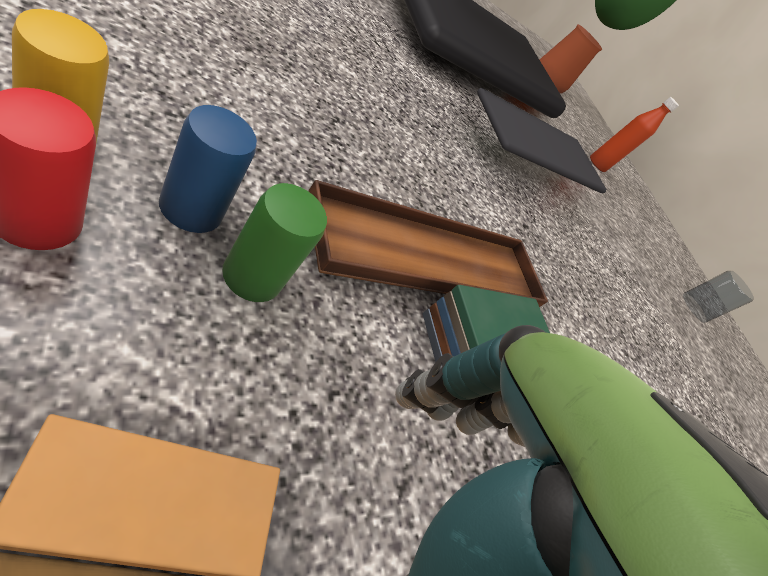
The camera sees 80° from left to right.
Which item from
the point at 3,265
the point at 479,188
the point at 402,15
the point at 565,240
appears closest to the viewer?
the point at 3,265

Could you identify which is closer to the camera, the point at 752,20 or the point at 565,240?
the point at 565,240

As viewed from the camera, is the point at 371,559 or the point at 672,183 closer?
the point at 371,559

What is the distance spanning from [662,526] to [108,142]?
1.435 ft

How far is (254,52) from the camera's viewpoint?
1.839 feet

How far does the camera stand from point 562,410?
0.098 metres

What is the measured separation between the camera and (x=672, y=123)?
1498 mm

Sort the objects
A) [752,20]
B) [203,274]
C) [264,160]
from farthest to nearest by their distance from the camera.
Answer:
1. [752,20]
2. [264,160]
3. [203,274]

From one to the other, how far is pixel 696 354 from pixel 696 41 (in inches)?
47.12

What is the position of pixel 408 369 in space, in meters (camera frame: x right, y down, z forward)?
(0.023, 0.077, 0.428)

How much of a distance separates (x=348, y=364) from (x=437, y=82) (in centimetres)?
64.0

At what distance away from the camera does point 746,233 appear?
50.81 inches

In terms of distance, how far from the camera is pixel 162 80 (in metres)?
0.447

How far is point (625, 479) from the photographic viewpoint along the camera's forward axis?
77mm

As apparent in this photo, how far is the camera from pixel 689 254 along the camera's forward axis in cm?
116.7

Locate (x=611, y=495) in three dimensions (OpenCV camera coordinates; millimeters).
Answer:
(38, 35, 76)

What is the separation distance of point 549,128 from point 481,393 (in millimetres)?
800

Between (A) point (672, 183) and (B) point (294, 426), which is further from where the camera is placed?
(A) point (672, 183)

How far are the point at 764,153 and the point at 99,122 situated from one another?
161.3 centimetres

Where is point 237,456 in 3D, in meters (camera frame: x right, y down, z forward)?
(-0.098, 0.112, 0.303)

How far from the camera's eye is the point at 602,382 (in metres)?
0.101

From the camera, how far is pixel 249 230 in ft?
1.074

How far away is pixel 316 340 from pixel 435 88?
1.992 feet
